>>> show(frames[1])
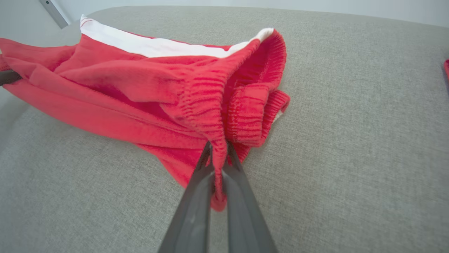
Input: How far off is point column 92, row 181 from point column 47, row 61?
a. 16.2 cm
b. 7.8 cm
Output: a
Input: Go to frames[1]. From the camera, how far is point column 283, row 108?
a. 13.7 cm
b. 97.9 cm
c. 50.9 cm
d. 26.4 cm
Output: a
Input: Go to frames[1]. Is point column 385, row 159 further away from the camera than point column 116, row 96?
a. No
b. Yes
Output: a
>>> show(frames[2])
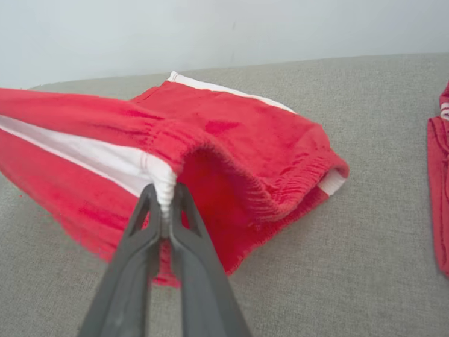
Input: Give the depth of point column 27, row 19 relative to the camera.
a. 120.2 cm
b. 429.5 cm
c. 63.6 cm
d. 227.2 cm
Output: c
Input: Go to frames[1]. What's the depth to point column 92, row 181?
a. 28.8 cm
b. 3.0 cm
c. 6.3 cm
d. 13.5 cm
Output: d
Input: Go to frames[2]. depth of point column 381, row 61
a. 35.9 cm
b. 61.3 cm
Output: a
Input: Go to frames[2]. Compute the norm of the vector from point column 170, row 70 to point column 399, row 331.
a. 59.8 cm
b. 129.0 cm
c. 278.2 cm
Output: a
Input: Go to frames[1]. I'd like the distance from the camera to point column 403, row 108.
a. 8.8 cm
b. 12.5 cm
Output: b
